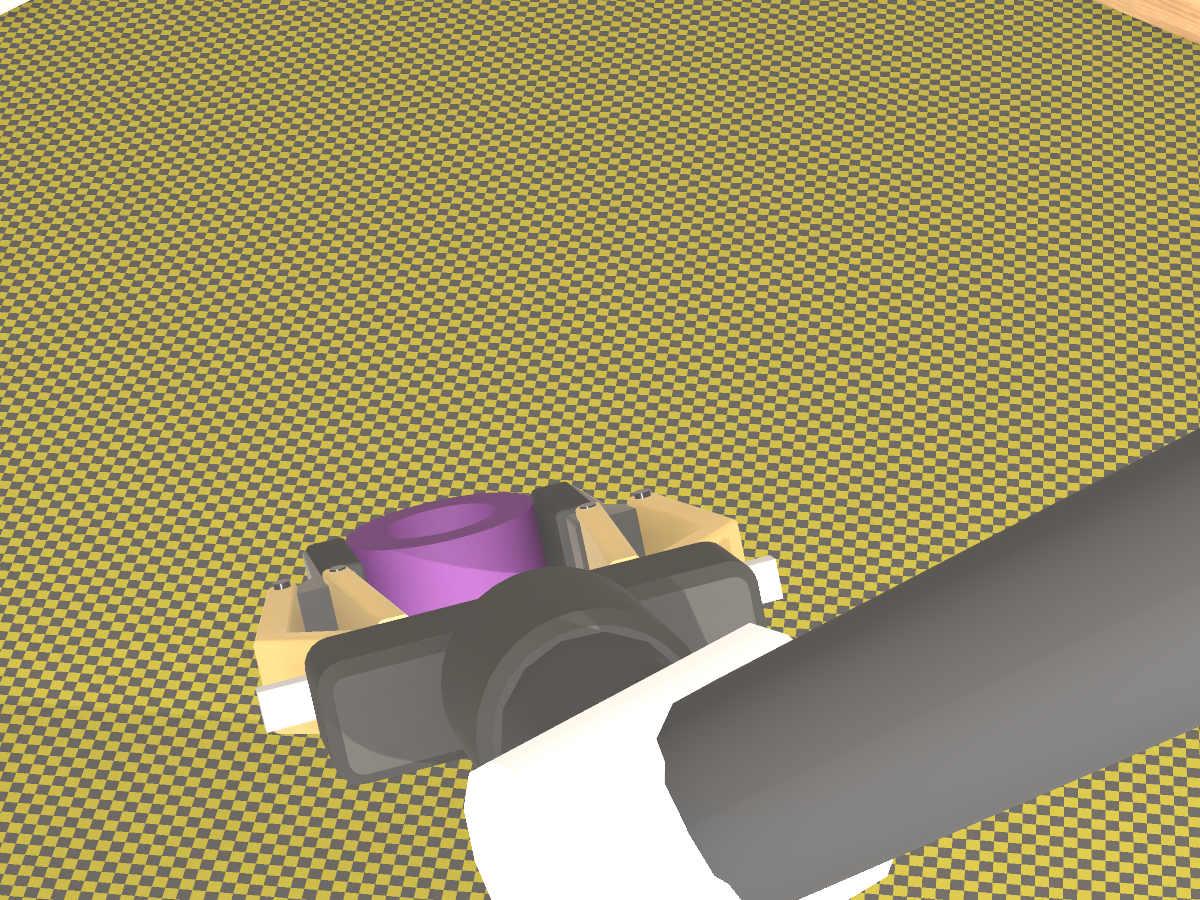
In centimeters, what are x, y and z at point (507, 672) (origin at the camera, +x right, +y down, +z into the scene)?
(-2.0, 4.7, 61.3)

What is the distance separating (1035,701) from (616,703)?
101 millimetres

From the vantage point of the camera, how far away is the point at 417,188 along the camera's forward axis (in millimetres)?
3069

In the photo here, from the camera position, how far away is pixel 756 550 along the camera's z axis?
2.616m

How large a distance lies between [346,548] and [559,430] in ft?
6.467

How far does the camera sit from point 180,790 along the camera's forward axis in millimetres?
2402

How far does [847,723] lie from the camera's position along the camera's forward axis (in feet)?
1.617

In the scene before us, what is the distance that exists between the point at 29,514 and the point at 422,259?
1.704 ft

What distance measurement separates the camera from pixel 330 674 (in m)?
0.658

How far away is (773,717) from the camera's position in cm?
50.6

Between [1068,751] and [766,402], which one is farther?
[766,402]

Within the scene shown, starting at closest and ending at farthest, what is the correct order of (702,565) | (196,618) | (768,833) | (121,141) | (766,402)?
1. (768,833)
2. (702,565)
3. (196,618)
4. (766,402)
5. (121,141)

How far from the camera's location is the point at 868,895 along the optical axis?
2297 millimetres

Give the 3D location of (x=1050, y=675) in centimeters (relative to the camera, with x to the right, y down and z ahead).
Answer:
(7.2, 3.6, 46.4)

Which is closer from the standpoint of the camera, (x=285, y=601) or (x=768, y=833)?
(x=768, y=833)

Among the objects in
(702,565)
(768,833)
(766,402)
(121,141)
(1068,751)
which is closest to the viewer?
(1068,751)

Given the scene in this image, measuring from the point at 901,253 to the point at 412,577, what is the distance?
222.1 centimetres

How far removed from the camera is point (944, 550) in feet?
8.563

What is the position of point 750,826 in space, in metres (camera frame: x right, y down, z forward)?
(0.027, 0.066, 0.512)

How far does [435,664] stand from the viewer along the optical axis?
0.661 meters

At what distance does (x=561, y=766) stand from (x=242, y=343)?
2374mm

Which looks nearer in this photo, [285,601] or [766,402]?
[285,601]

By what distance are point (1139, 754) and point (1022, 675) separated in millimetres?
1991
